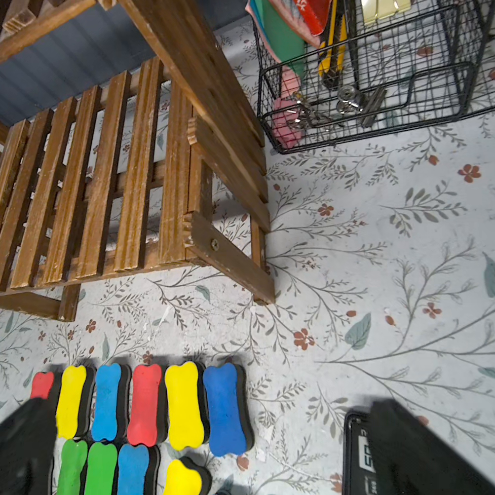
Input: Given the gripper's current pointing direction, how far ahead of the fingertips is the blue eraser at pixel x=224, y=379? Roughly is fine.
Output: 16 cm
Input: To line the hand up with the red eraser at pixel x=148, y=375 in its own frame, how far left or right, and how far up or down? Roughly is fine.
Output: left: 7 cm / down: 21 cm
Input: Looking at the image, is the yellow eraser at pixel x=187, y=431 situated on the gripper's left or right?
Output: left
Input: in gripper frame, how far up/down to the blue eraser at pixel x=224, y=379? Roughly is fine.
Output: down: 18 cm
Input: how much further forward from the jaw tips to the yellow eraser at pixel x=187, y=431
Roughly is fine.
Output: 14 cm
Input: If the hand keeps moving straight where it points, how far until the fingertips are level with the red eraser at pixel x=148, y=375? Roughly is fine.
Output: 19 cm
